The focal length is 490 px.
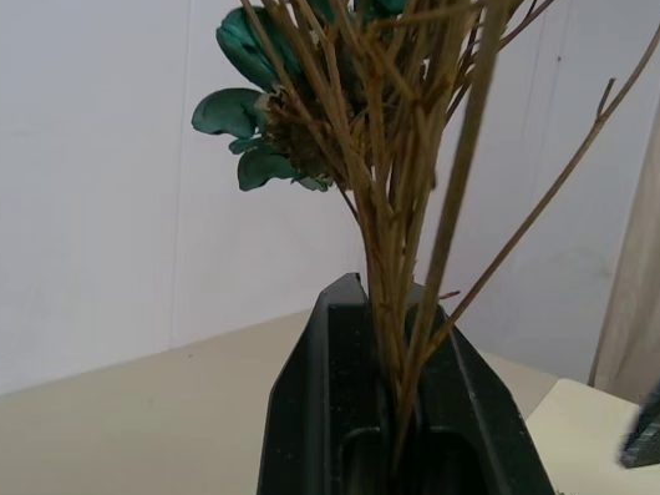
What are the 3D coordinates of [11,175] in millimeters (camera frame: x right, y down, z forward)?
(-292, -67, 441)

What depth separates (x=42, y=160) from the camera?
45.9cm

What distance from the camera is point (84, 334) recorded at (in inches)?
20.81

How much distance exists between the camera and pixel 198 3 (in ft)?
1.776

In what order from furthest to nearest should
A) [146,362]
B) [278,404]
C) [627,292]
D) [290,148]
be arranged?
1. [627,292]
2. [146,362]
3. [290,148]
4. [278,404]

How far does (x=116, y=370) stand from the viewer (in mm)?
571

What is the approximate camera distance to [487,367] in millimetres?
69

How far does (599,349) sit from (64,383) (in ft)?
3.405

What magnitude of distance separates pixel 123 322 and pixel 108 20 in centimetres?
32.4

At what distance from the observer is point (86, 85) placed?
47.4cm

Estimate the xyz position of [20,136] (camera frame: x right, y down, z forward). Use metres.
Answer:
(-0.283, -0.102, 0.439)

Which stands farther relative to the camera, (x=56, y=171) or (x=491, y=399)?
(x=56, y=171)

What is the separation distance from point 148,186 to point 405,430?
540 millimetres

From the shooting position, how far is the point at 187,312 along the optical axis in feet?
2.083

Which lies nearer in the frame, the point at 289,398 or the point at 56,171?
the point at 289,398

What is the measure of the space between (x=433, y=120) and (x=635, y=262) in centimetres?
112.2

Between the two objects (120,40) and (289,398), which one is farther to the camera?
(120,40)

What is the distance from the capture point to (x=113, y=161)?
51.3 cm

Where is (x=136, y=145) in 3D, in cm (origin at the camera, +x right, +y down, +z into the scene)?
(-21.0, -11.1, 52.8)

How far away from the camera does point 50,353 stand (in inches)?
19.81

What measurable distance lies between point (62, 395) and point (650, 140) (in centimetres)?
107.6

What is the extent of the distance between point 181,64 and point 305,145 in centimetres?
51.1

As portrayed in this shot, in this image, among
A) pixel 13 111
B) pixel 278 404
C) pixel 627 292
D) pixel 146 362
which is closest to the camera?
pixel 278 404
